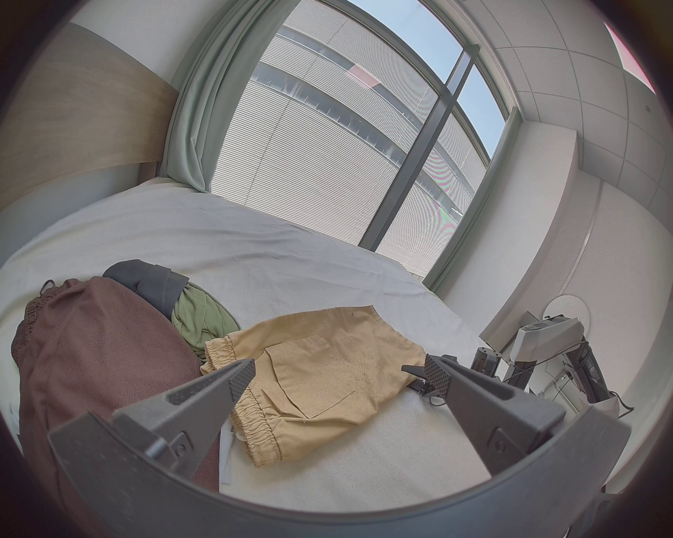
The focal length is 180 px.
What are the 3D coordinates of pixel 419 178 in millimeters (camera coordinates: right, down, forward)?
(746, -819, 1435)

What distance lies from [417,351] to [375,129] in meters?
1.474

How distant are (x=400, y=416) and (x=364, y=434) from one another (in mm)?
99

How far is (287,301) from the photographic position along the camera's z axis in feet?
1.388

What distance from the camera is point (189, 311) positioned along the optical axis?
8.70 inches

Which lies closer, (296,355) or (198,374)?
(198,374)

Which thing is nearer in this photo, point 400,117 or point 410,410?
point 410,410

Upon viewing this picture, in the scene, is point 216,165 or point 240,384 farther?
point 216,165

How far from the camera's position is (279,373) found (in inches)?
9.06

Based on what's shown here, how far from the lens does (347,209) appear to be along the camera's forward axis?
142.8 centimetres

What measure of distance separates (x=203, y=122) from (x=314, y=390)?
118.5 centimetres

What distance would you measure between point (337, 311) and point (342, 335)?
0.057 metres

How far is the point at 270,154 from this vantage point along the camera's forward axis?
98.2cm

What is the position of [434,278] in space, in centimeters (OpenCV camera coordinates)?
(115.4, 10.6, 197.1)

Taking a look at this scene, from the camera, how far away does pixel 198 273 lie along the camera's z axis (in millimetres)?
335

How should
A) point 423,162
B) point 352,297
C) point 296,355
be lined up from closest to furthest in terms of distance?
1. point 296,355
2. point 352,297
3. point 423,162

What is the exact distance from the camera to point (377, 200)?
1.497 m

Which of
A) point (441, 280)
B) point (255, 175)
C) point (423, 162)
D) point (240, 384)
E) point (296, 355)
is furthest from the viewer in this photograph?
point (441, 280)

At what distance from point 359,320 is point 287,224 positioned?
759 millimetres

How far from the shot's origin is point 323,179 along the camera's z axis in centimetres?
121.8

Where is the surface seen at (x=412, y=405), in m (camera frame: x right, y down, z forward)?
(0.159, 0.283, 0.306)

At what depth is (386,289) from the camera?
83.5 cm

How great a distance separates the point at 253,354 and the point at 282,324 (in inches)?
2.90
